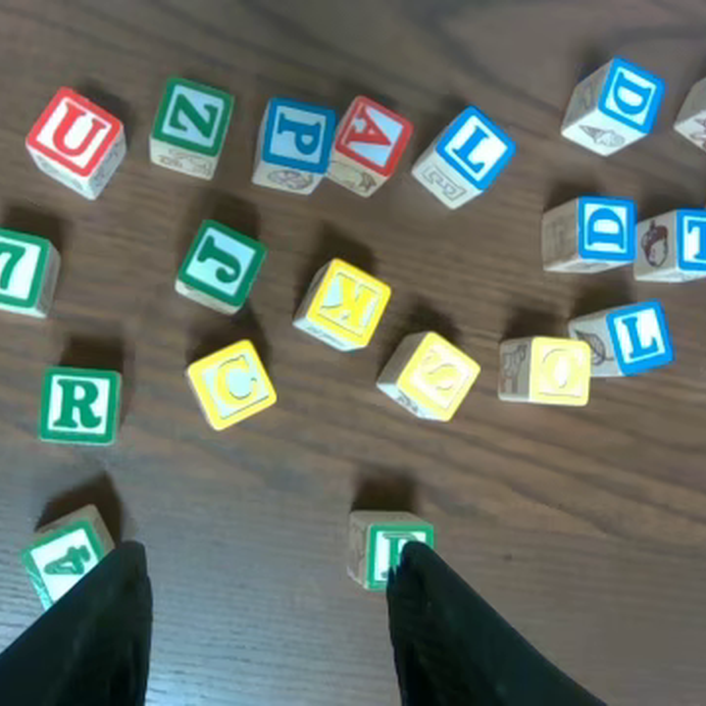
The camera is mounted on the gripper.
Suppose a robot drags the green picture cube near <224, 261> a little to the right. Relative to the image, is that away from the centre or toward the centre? toward the centre
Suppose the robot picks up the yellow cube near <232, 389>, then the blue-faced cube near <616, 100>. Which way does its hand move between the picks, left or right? right
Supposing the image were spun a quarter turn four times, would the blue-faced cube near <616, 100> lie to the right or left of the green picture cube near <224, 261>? right
